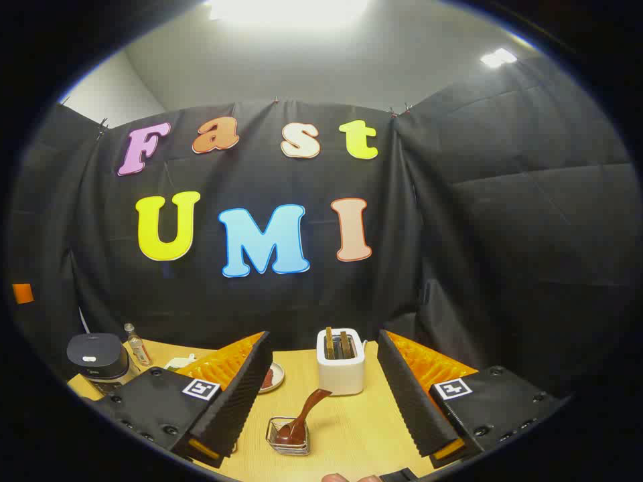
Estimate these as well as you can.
Measured point to point, the surface at (225, 370) and the surface at (350, 279) are 90.7 centimeters apart.
Measured point to point, the surface at (284, 254) and the surface at (406, 115) are 123.3 centimeters apart.
Measured point to point, the surface at (211, 186) and the surface at (391, 272) are 96.0 centimeters apart.
The additional distance from the camera to the surface at (406, 115), beyond the surface at (284, 254), is 19.3 centimeters.
The surface at (350, 279) has a depth from the camera of 96.1 centimeters.
